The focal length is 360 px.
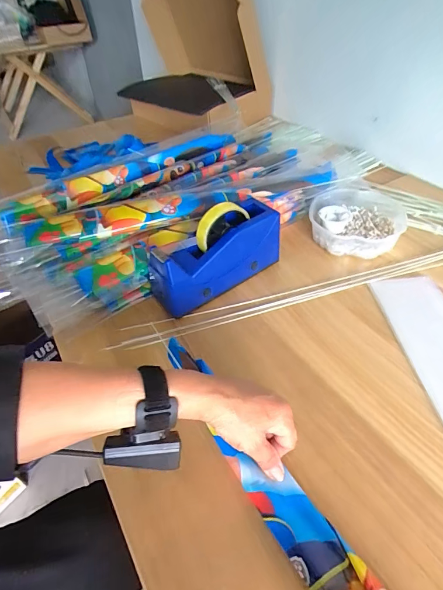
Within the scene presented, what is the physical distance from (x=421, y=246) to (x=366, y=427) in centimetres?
36.8

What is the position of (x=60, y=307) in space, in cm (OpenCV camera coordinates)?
(-23.5, 1.8, 52.3)

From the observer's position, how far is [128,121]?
126.8 cm

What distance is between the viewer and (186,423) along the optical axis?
371mm

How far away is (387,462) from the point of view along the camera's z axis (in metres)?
0.36

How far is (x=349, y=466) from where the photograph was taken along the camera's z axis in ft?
1.18

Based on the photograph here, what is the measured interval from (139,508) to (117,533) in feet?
0.18

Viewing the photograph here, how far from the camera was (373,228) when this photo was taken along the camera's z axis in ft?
2.03

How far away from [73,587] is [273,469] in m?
0.22

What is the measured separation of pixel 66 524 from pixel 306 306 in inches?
15.41

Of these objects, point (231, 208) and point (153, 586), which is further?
point (231, 208)

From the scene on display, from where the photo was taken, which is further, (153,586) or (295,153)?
(295,153)

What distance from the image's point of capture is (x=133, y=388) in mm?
297

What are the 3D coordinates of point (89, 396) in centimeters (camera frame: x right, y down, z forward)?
(-10.4, 8.1, 28.3)

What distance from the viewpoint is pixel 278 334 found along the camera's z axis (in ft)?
1.60

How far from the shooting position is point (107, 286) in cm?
51.0

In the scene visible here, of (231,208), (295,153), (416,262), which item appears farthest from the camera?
(295,153)

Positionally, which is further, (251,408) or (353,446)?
(353,446)

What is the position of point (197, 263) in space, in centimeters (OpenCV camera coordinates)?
(-3.3, -4.4, 49.4)

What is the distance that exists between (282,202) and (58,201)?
417 mm

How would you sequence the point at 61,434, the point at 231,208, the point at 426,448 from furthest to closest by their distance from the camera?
1. the point at 231,208
2. the point at 426,448
3. the point at 61,434

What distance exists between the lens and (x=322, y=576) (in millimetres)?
287

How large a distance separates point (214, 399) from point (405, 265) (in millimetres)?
414
